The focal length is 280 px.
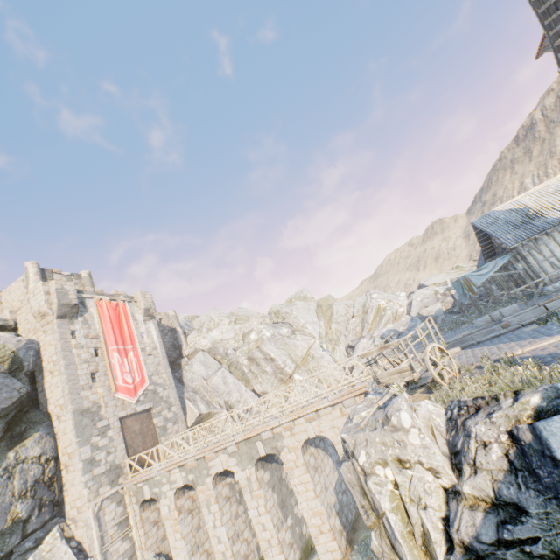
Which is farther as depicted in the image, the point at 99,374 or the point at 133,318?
the point at 133,318

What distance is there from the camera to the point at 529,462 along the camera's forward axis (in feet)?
11.9

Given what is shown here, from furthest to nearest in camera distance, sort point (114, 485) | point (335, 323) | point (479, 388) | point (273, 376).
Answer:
point (335, 323), point (273, 376), point (114, 485), point (479, 388)

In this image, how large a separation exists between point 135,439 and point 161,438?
87.0 inches

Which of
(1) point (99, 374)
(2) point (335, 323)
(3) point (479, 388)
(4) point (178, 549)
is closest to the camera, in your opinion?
(3) point (479, 388)

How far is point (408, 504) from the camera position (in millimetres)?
4699

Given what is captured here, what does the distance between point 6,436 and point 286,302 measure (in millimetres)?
32294

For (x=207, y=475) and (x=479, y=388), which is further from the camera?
(x=207, y=475)

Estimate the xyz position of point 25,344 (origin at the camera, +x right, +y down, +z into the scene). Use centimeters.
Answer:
(-1738, 440, 1914)

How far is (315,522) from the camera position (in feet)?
45.3

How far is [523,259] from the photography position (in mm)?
17938

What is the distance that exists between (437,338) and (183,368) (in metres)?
24.7

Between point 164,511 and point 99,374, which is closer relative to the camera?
point 164,511

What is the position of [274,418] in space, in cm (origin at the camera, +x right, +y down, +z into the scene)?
(-32, 780, 1575)

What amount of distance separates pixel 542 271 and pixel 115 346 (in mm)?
30345

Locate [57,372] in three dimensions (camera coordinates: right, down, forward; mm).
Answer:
(-14999, 6218, 18859)

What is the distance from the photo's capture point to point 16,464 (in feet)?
49.9

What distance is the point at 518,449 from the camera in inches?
149

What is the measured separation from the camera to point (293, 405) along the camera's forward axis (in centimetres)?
1812

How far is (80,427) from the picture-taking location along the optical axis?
17781mm

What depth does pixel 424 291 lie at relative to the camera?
113 ft

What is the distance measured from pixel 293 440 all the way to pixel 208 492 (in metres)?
6.24

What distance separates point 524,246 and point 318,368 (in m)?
22.2
